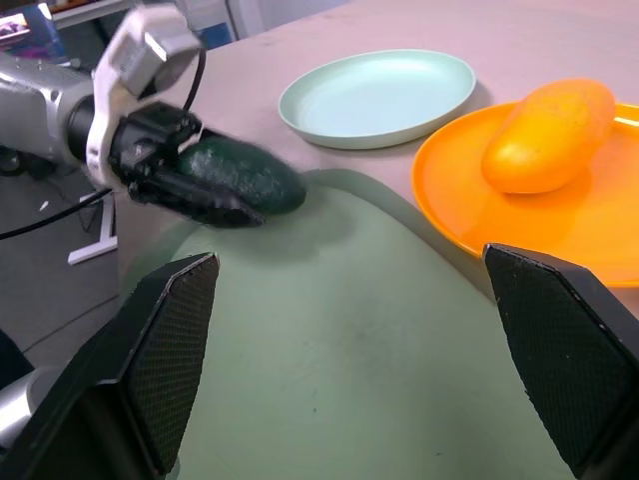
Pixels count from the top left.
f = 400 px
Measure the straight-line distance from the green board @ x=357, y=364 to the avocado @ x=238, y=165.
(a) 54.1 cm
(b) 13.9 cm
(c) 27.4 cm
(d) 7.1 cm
b
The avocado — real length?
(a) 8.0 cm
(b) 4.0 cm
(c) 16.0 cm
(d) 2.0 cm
a
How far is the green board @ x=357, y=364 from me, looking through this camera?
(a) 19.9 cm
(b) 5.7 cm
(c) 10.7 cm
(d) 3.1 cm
a
